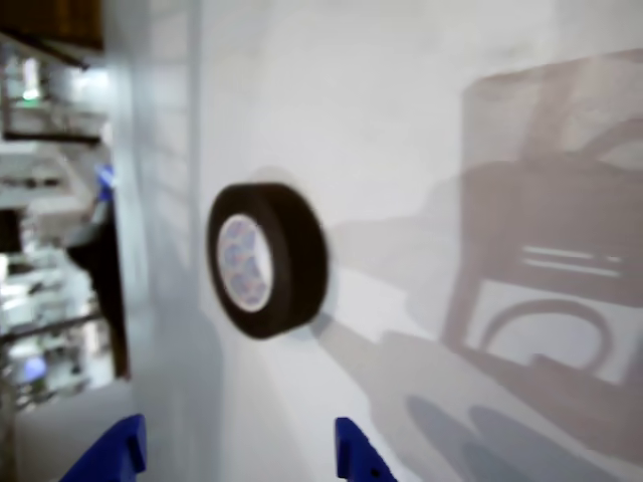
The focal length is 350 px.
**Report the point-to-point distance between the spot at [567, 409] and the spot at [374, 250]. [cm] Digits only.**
6.5

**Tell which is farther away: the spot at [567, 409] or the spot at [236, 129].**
spot at [236, 129]

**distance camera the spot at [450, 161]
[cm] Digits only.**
9.2

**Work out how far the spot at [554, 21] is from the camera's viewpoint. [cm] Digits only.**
7.1

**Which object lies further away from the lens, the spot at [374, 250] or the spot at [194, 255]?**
spot at [194, 255]

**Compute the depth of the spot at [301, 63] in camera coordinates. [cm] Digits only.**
12.8

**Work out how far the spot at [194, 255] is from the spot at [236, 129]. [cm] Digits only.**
11.0

